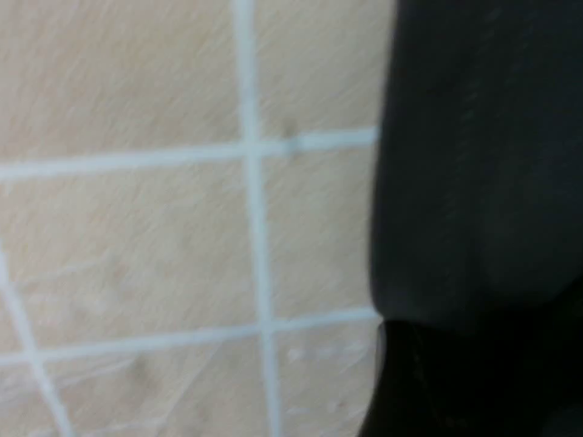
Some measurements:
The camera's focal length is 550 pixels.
The camera is separated from the spot at pixel 319,417 by 132 mm.
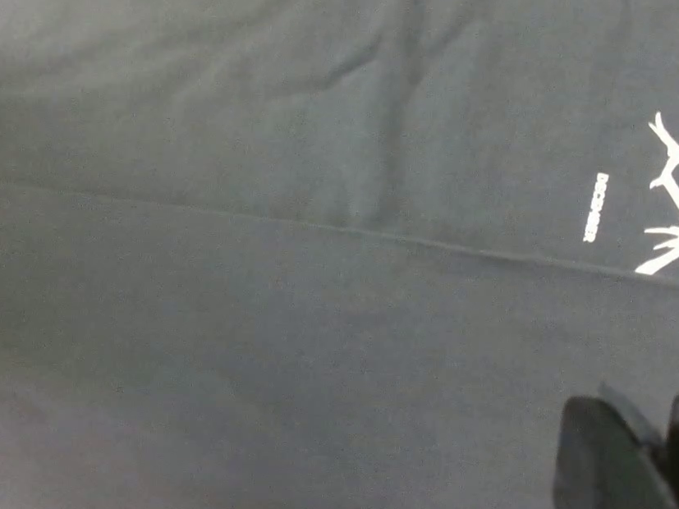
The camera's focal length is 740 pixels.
The camera is separated from the spot at pixel 301,305 by 304 mm.
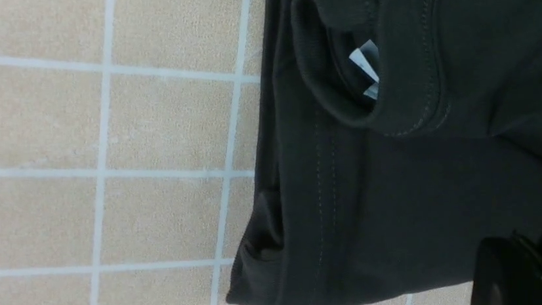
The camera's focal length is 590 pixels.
The camera is separated from the spot at pixel 483,88 by 203 mm.
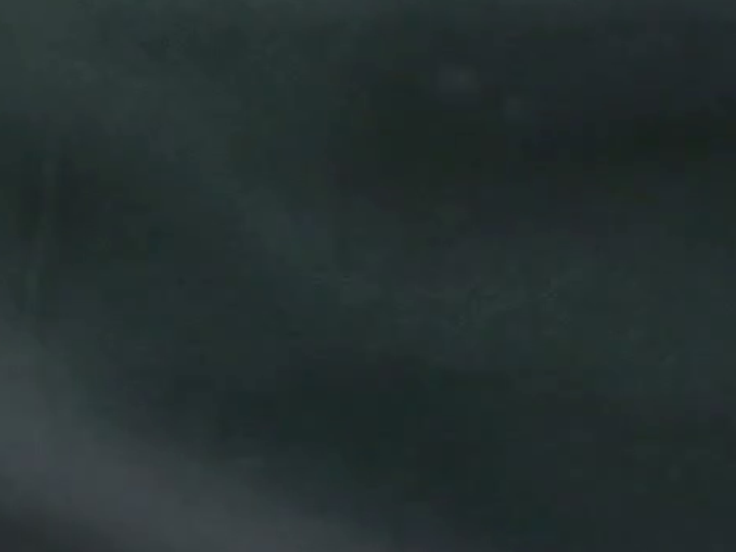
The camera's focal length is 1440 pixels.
The camera is separated from the spot at pixel 687,19 by 179 mm.
